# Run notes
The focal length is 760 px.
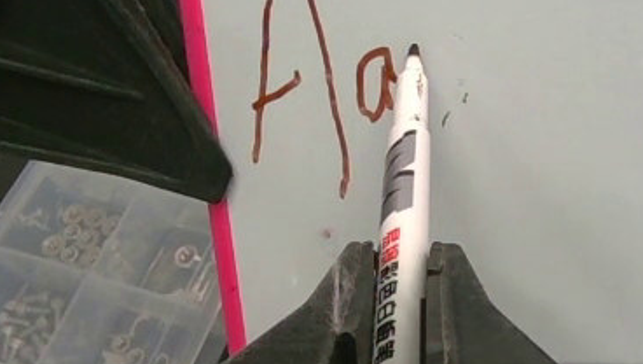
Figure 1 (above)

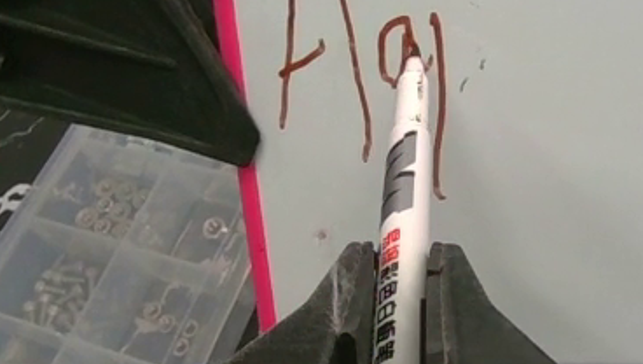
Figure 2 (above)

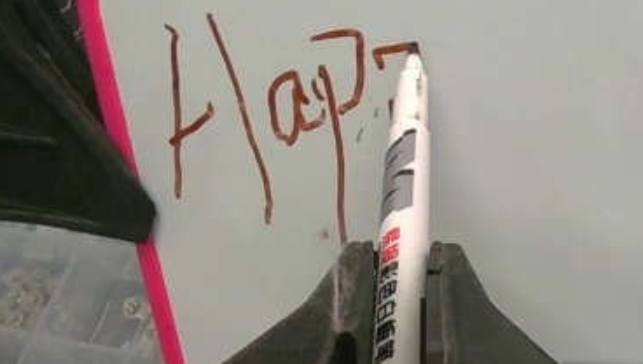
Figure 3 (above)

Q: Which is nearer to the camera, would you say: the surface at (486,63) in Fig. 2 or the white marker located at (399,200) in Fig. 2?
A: The white marker located at (399,200) in Fig. 2
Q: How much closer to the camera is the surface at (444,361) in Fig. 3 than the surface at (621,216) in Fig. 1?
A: 10.6 centimeters
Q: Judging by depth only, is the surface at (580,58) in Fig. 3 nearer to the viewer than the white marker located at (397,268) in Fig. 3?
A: No
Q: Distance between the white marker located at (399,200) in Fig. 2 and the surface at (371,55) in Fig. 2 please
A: 7.0 centimeters
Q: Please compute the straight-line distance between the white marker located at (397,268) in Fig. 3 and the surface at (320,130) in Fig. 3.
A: 7.9 centimeters
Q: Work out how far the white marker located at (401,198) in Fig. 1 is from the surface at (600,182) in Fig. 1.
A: 6.7 centimeters
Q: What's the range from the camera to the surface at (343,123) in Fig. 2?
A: 22.3 centimeters
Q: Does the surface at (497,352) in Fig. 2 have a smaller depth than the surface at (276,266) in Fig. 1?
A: Yes
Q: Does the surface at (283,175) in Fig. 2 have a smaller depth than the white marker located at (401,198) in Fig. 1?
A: No
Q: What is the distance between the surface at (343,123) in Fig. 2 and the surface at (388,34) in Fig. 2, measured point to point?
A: 3.0 centimeters
